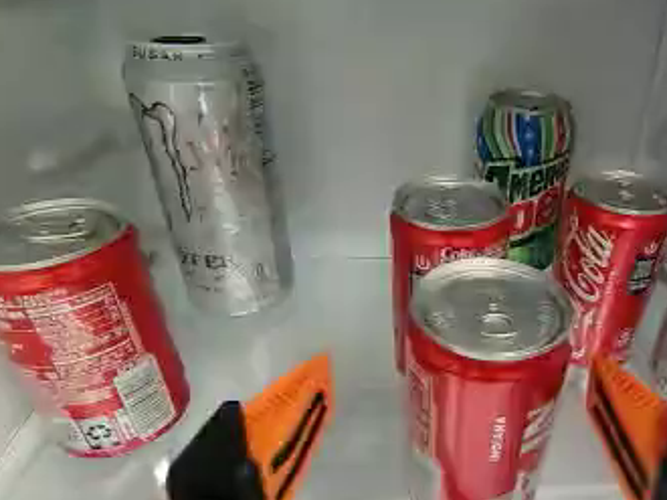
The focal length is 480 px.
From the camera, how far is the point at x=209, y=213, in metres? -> About 0.287 metres.
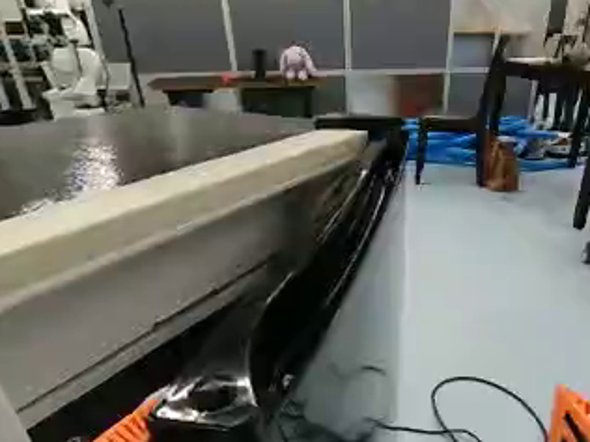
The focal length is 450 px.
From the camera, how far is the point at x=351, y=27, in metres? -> About 3.611 metres.
